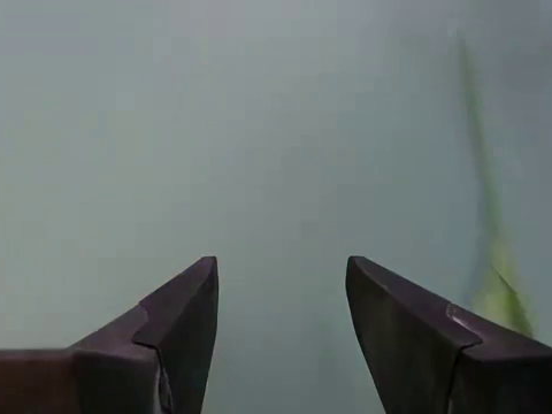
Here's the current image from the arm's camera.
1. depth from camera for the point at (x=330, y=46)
~25.2 centimeters
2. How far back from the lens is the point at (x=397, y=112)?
~24.6 centimeters
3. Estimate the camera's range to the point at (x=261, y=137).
~20.3 centimeters
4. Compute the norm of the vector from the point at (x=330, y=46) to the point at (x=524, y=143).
~15.4 centimeters
